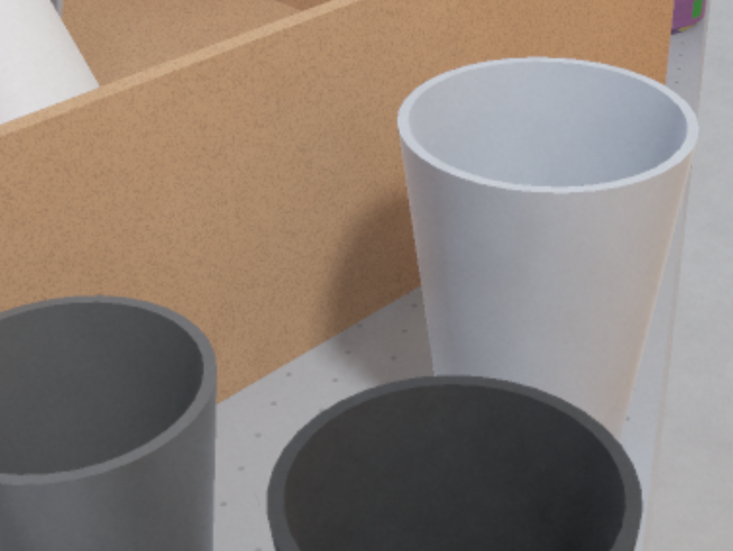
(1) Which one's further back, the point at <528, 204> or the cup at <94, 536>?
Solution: The point at <528, 204>.
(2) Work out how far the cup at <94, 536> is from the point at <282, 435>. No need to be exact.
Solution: Approximately 14 centimetres.
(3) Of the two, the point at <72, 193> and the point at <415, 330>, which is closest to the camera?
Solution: The nearer one is the point at <72, 193>.
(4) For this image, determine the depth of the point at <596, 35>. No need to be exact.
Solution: About 52 centimetres.
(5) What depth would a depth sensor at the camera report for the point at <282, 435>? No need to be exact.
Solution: Estimated at 43 centimetres.
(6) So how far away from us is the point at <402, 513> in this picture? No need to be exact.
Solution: Its depth is about 27 centimetres.
